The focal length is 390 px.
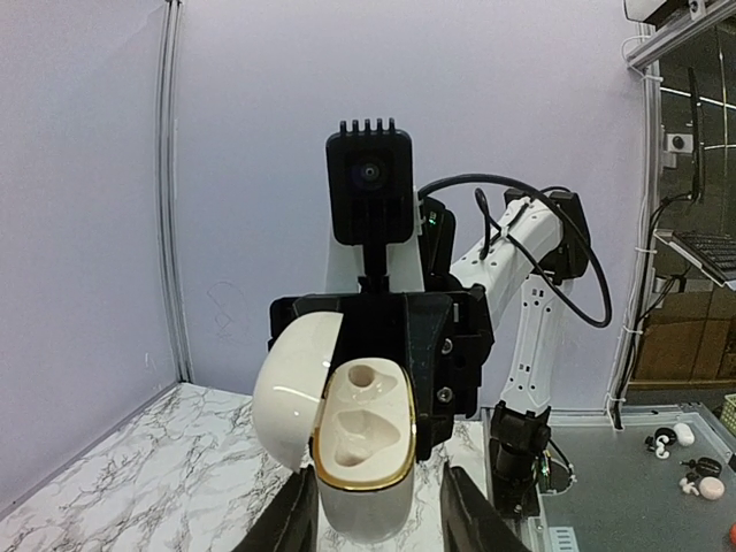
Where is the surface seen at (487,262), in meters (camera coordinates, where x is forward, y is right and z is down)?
(0.349, 0.104, -0.019)

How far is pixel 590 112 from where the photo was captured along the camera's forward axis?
59.4 cm

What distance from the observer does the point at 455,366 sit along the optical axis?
0.580 feet

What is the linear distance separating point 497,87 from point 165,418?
0.919 m

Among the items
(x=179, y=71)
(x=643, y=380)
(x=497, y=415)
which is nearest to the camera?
(x=497, y=415)

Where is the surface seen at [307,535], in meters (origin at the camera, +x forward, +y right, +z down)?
(0.082, -0.017, 0.063)

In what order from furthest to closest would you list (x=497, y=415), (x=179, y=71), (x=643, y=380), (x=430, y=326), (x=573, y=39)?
1. (x=643, y=380)
2. (x=179, y=71)
3. (x=573, y=39)
4. (x=497, y=415)
5. (x=430, y=326)

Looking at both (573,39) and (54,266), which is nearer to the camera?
(54,266)

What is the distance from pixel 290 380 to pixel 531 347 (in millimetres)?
469

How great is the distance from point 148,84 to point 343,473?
951mm

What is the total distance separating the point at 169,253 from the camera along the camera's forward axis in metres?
0.834

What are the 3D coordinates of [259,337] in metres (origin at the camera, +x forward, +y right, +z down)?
(0.849, -0.262, 0.122)

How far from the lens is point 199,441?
637 millimetres

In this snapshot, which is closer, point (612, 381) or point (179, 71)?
point (612, 381)

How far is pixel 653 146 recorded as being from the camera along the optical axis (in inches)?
22.18

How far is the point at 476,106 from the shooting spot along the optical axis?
0.641 meters

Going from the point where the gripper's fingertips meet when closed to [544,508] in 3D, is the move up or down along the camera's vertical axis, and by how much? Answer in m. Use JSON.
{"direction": "down", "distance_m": 0.285}

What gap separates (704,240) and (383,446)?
75.7cm

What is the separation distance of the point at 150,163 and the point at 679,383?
3.265m

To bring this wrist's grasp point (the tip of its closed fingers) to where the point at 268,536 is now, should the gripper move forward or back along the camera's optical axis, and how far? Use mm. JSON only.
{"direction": "back", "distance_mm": 31}

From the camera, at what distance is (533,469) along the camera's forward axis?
52.4 centimetres

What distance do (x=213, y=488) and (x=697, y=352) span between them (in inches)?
120.59

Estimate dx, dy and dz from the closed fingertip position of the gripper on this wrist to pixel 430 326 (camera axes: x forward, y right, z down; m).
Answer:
(0.052, 0.020, -0.037)

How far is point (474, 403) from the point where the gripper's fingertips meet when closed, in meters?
0.105

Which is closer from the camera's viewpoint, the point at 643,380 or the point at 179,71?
the point at 179,71

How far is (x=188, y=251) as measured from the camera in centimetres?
84.0

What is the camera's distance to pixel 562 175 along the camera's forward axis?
25.03 inches
